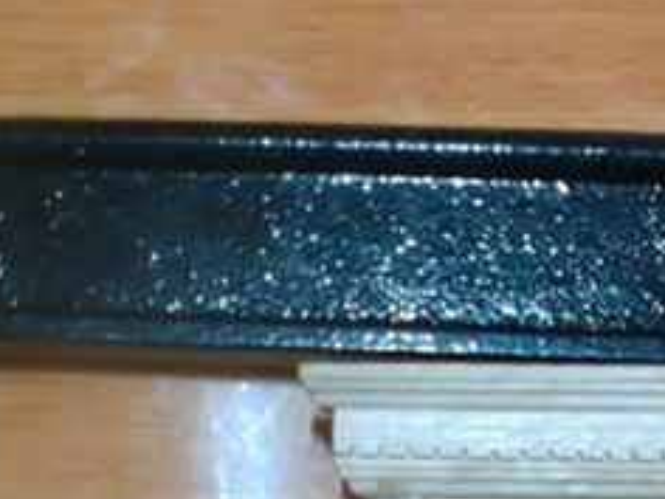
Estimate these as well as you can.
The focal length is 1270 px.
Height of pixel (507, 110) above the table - 0.0 centimetres
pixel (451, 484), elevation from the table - 2.7 centimetres
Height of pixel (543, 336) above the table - 1.7 centimetres
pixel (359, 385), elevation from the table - 3.2 centimetres
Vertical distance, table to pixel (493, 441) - 3.1 centimetres
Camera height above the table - 24.4 centimetres
